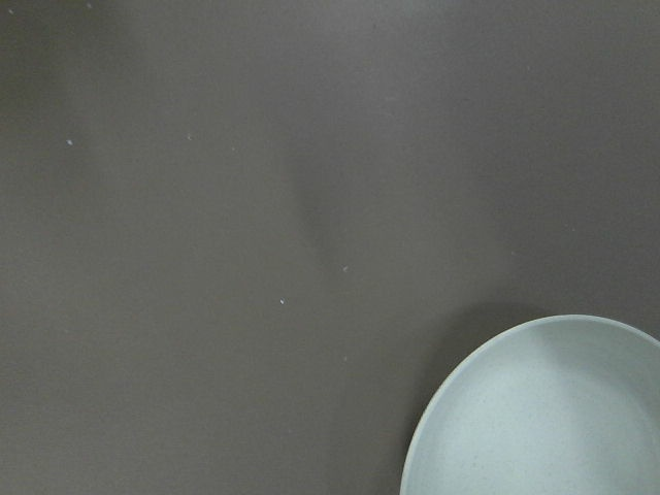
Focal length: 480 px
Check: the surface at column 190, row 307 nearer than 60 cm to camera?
yes

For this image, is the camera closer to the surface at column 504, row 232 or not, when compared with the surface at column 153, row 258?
no

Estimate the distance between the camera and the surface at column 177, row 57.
23.9 cm

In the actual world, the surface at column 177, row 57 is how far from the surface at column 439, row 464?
24.1 cm

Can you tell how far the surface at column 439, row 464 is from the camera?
23.7 cm

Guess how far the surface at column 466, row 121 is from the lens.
27.1 cm

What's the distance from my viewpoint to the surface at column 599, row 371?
25.6 cm

